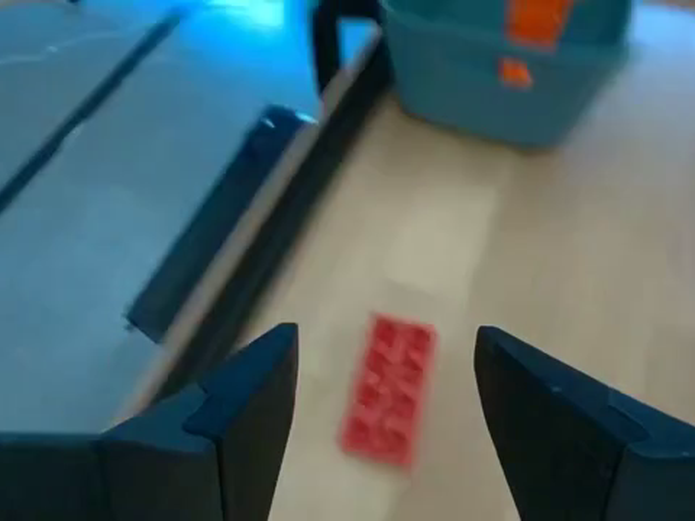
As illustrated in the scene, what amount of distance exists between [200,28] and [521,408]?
203.3cm

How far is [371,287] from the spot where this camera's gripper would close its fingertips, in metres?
0.154

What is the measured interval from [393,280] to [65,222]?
52.72 inches

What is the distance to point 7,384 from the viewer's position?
3.504 ft

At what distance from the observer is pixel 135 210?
1320 mm

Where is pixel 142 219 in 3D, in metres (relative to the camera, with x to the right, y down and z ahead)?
(-0.571, -0.115, 1.303)

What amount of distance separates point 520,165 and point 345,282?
139 millimetres

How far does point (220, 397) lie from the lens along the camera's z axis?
69 mm

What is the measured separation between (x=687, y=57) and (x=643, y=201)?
0.150 m

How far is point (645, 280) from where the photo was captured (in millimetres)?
255

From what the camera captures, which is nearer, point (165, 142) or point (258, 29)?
point (165, 142)

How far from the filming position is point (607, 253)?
0.265 metres

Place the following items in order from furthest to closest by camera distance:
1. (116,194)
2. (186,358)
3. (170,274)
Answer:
(116,194) → (170,274) → (186,358)

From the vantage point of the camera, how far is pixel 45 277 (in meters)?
1.219

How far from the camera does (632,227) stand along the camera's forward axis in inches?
10.74

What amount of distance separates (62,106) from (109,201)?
520mm

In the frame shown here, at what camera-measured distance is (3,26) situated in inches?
73.97

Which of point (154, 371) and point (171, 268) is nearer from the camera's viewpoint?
point (154, 371)

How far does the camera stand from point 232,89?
1591mm

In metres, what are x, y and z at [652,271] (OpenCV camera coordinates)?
(0.168, 0.006, 0.258)

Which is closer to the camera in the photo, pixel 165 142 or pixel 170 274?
pixel 170 274

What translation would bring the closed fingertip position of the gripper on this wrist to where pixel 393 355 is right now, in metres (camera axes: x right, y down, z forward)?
(0.012, 0.025, 0.112)

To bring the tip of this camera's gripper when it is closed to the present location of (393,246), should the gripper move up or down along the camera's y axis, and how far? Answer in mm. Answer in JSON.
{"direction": "up", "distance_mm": 28}

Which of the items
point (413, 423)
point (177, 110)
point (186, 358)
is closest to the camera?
point (413, 423)

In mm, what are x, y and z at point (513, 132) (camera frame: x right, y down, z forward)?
(103, -79, 291)

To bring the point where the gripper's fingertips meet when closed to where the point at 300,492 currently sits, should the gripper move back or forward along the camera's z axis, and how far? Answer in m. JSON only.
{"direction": "forward", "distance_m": 0.102}

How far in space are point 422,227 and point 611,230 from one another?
11.0cm
